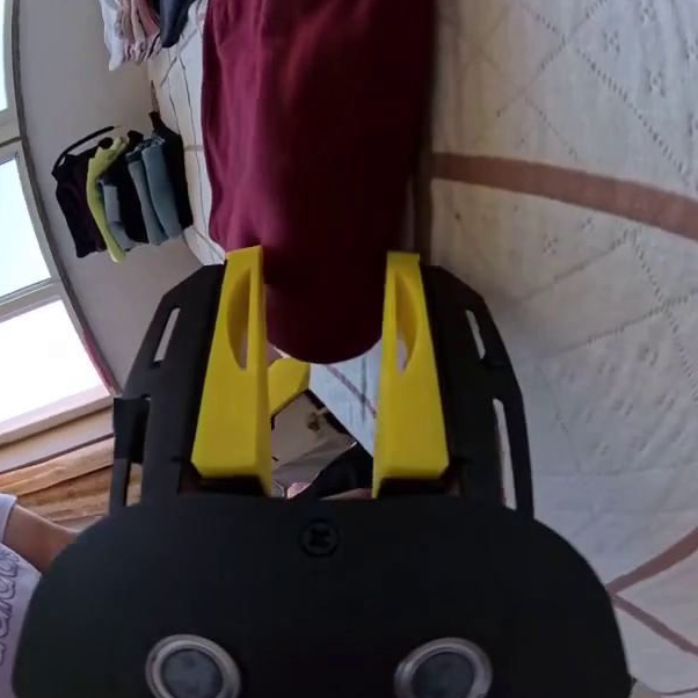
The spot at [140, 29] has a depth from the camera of 33 centimetres.
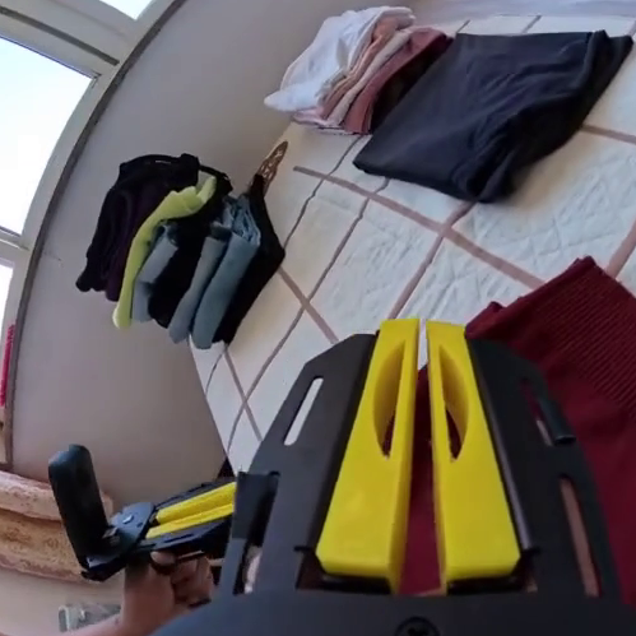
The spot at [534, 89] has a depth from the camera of 29 centimetres.
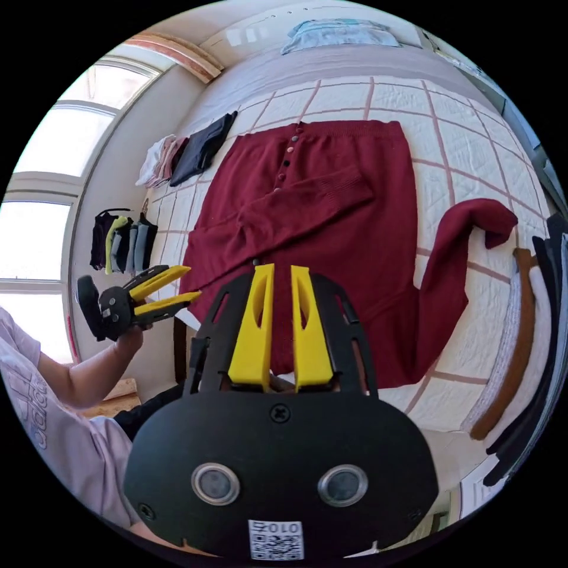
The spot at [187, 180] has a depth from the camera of 48 centimetres.
